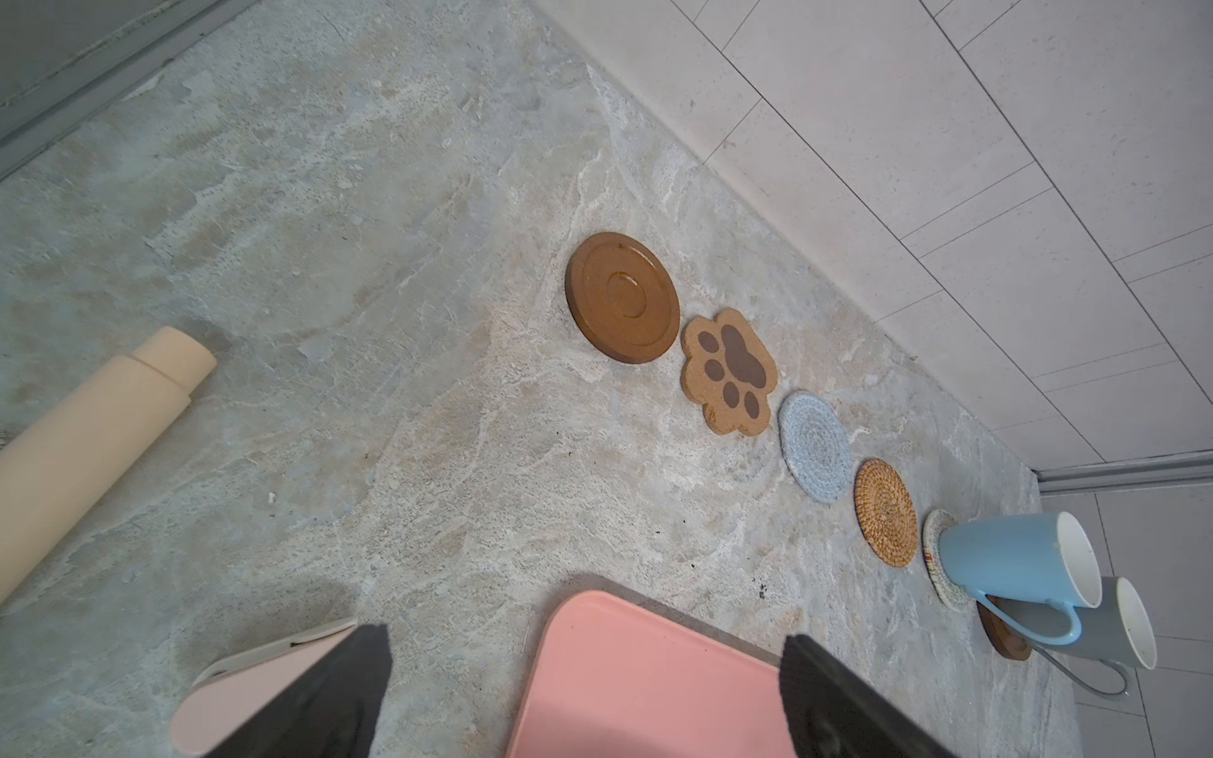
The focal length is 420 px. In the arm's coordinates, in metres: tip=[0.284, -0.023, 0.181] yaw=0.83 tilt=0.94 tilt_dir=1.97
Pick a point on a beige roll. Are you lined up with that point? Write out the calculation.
Beige roll: pixel (107, 409)
Where the gripper would land if lowered straight down: (439, 594)
Error right in the picture ≈ -0.146 m
Error up in the picture ≈ 0.072 m
Picture right, in the arm's axes = (cos(yaw), sin(yaw)) = (cos(0.83), sin(0.83)) = (0.675, 0.738)
Picture up, in the arm's axes = (-sin(yaw), cos(yaw)) = (-0.738, 0.675)
Move = error right · picture right + error up · picture up = -0.146 · (0.675, 0.738) + 0.072 · (-0.738, 0.675) = (-0.152, -0.059) m
New position = tip + move = (0.284, -0.023) + (-0.152, -0.059) = (0.132, -0.082) m
Length of the move = √((-0.152)² + (-0.059)²) = 0.163 m
Lined up (within 0.02 m)? 0.163 ≥ 0.02, so no
